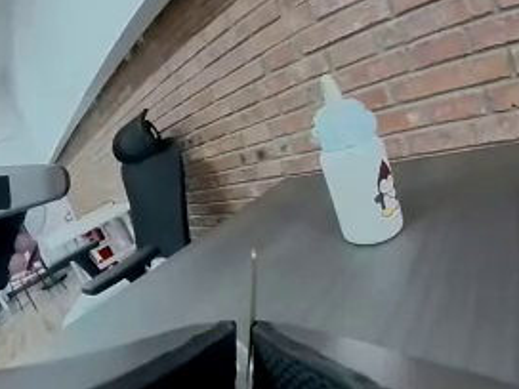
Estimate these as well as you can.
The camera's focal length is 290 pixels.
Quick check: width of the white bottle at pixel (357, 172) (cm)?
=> My estimate is 7.8 centimeters.
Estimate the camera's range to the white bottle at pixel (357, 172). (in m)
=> Looks like 0.332 meters.
